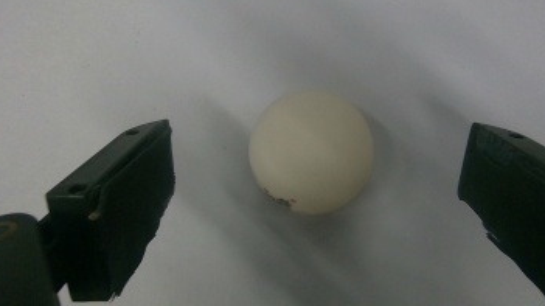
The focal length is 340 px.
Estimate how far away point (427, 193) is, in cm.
13.1
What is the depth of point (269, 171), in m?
0.097
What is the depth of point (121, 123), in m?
0.133
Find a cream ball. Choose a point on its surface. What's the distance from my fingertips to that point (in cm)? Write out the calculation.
Where the fingertips would meet: at (308, 138), depth ≈ 11.2 cm
Cream ball: at (311, 151), depth ≈ 9.3 cm
Ahead = object depth − fingertip depth = 9.3 − 11.2 = -1.9 cm
Right of the fingertips ≈ -0.1 cm
Down from the fingertips ≈ 0.2 cm
Distance = √(ahead² + right² + down²) = √((-1.9)² + (-0.1)² + 0.2²) = 1.9 cm
